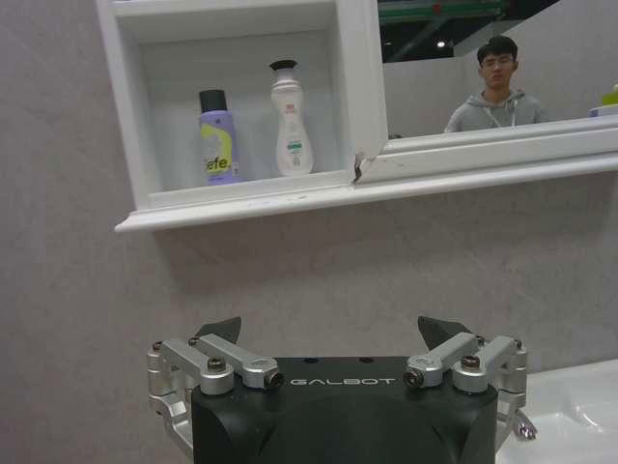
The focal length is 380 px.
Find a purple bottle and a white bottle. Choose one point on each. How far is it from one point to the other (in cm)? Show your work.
Purple bottle: at (220, 137), depth ≈ 18.5 cm
White bottle: at (292, 121), depth ≈ 18.7 cm
Gap across the image ≈ 3.6 cm
Depth gap = 18.7 - 18.5 = 0.2 cm
Distance = √(gap across the image² + depth gap²) = √(3.6² + 0.2²) = 3.6 cm
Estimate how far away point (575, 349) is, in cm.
24.8
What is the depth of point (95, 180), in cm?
20.4
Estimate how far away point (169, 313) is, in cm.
21.8
